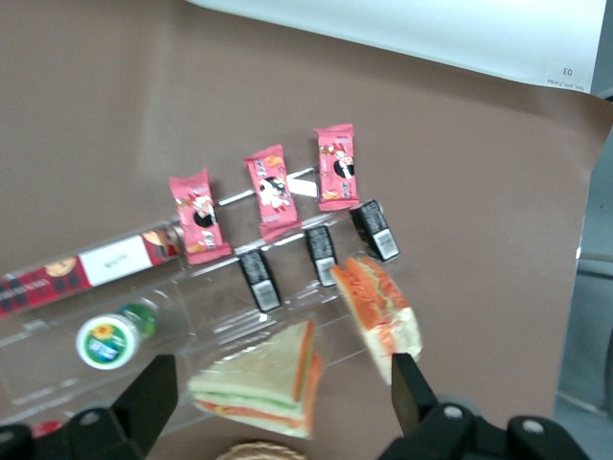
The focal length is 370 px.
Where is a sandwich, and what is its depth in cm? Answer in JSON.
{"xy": [262, 387], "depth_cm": 33.3}
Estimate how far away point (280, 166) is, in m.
0.505
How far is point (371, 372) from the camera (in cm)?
58.2
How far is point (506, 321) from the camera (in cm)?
60.6
